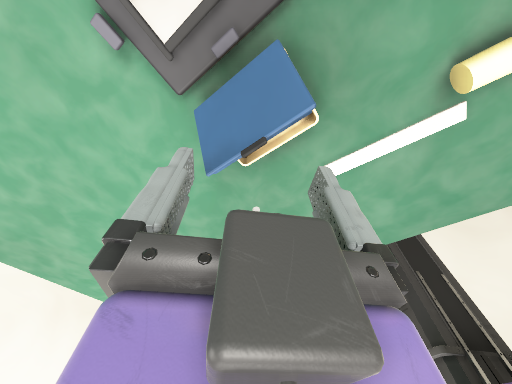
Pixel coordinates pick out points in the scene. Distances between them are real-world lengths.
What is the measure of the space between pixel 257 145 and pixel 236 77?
77 millimetres

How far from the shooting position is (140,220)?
0.09 metres

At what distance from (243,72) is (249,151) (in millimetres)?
79

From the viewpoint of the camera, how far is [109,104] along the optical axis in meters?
0.22

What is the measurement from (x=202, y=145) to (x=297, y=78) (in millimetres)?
92

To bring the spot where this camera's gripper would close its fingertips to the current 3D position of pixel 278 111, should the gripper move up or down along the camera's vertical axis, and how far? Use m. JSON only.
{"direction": "up", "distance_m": 0.041}

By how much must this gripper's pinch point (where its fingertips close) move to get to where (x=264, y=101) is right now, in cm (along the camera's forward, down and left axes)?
(-0.9, -5.2, -0.7)

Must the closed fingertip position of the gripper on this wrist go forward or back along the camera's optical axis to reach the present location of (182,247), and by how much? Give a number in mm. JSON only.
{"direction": "back", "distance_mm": 89}

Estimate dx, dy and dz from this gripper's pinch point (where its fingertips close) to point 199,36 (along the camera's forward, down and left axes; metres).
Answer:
(0.015, -0.120, 0.049)

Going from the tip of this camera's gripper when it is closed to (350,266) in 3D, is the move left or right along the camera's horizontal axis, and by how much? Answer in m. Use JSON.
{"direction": "right", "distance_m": 0.036}

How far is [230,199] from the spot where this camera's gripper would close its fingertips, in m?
0.15

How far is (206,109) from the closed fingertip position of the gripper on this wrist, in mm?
80

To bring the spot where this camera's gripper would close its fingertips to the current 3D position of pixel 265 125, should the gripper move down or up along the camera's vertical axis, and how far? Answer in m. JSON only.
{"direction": "up", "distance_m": 0.032}

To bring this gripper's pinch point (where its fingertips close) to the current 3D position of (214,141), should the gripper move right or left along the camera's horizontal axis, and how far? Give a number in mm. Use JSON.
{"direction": "left", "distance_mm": 34}

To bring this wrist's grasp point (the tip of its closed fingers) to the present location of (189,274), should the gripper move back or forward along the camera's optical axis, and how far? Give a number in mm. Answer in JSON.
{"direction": "back", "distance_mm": 96}

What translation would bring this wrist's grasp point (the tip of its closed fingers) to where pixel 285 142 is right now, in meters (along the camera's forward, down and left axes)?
(0.060, -0.039, -0.033)

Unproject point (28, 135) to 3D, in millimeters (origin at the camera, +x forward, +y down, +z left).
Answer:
(246, -70, 283)

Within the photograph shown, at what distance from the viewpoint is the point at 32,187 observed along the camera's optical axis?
30.0 cm

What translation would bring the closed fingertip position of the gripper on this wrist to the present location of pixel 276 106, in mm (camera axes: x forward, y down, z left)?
(-17, -45, -15)

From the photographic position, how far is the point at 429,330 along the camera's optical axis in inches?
20.53
